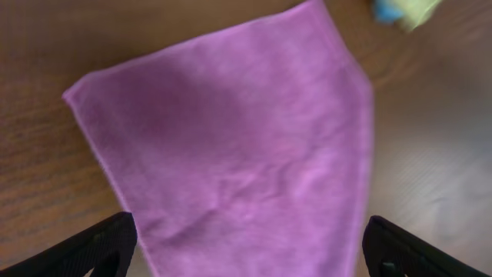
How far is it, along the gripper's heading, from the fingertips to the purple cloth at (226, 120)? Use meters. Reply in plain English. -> Only counting the approach direction, the purple cloth is forward of the fingertip plane by 0.157 m.
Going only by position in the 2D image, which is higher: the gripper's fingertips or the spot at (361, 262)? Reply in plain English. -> In the 2D image, the gripper's fingertips appear higher than the spot at (361, 262).
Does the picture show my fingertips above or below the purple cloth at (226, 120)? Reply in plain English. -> The fingertips appear below the purple cloth at (226, 120) in the picture.
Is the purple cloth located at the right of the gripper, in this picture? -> Nope
